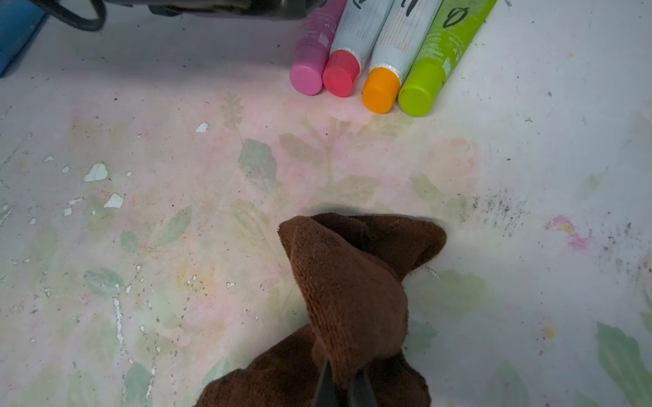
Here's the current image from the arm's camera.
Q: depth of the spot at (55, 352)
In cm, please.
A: It's about 19.5 centimetres away.
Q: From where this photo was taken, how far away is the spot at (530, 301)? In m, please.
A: Depth: 0.168 metres.
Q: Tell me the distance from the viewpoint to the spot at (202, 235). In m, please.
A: About 0.211 metres from the camera.
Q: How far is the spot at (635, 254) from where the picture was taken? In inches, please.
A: I'd say 6.7 inches.
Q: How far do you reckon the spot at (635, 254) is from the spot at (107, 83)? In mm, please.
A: Estimated: 482 millimetres.
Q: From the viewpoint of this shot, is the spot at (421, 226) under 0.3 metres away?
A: yes
